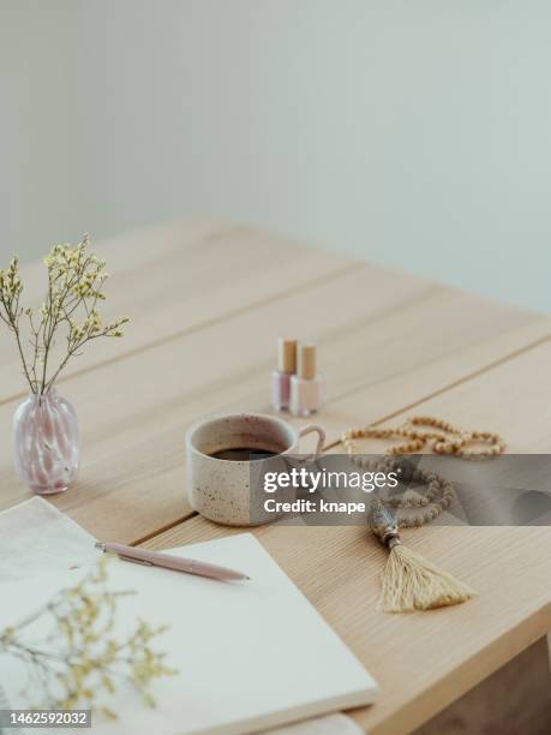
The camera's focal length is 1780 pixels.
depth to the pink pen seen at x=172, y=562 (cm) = 143
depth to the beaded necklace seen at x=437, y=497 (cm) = 156
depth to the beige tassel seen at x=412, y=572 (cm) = 143
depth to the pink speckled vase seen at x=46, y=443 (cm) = 156
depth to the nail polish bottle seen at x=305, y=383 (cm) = 170
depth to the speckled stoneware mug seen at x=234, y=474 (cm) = 149
